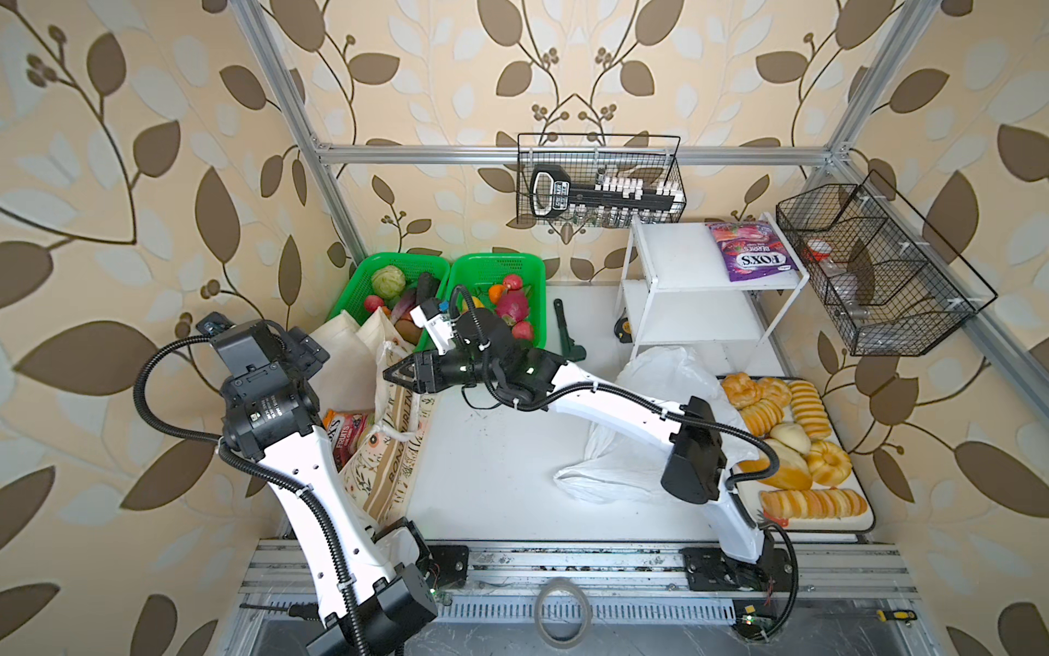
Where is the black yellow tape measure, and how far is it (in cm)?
(621, 333), 107.3 cm
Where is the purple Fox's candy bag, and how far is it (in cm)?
(751, 250), 78.8 cm
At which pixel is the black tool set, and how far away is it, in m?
(552, 192), 0.849 m
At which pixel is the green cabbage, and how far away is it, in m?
(388, 281), 1.119 m
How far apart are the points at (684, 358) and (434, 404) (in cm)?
60.4
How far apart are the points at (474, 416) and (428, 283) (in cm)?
41.1
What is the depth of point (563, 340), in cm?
107.9
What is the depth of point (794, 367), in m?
1.093
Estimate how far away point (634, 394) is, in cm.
53.5
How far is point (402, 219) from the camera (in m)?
1.092
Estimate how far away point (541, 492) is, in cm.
85.7
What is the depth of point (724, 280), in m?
0.775
